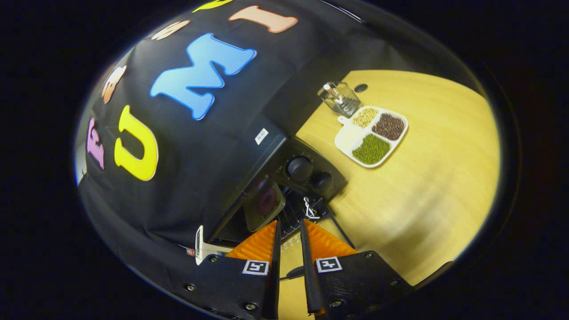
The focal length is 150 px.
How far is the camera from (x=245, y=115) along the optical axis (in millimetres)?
445

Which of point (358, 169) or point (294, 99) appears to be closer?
point (358, 169)

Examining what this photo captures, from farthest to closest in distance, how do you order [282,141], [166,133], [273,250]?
1. [166,133]
2. [282,141]
3. [273,250]

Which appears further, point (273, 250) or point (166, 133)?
point (166, 133)

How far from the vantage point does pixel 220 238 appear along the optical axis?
26.4 cm

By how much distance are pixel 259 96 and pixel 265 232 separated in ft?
1.499

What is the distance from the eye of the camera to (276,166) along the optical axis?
0.655ft

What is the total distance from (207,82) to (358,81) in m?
0.539

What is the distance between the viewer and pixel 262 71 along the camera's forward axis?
38.0cm

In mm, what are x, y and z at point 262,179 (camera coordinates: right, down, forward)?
(-34, 28, 205)

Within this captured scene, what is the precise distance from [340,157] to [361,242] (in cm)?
23.1

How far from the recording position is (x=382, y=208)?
0.665 feet

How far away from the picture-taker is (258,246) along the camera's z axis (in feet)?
0.288

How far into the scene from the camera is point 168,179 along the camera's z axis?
44.1 centimetres

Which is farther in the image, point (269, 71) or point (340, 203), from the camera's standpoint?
point (269, 71)

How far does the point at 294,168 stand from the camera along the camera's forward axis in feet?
0.656

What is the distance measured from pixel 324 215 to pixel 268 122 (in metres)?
0.234

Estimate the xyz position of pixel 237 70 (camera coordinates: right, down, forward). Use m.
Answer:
(-0.159, -0.346, 0.355)

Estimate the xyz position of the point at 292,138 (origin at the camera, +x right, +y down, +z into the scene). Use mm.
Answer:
(10, -37, 191)

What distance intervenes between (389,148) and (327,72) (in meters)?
0.426

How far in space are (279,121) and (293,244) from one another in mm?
448

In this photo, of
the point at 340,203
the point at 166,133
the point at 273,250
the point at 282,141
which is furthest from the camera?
the point at 166,133

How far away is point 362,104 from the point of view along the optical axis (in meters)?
0.349
